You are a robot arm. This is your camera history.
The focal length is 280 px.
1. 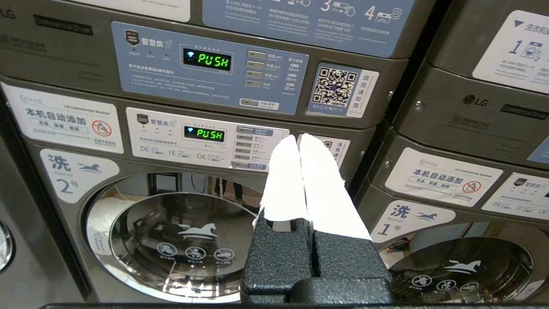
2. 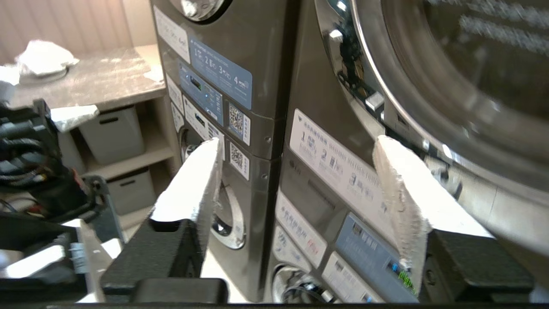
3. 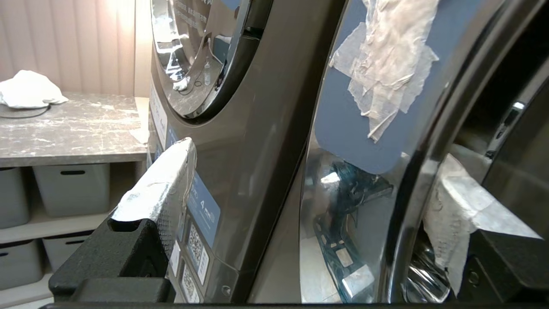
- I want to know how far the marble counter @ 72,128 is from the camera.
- 1049mm
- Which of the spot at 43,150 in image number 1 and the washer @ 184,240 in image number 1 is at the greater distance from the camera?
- The washer @ 184,240 in image number 1
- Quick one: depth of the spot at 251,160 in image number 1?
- 523mm
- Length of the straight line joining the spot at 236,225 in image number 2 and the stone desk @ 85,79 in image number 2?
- 923mm
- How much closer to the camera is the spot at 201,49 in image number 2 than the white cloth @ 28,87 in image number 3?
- 374mm
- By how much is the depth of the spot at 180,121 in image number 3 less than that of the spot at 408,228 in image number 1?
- 98mm
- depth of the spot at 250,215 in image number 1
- 645mm
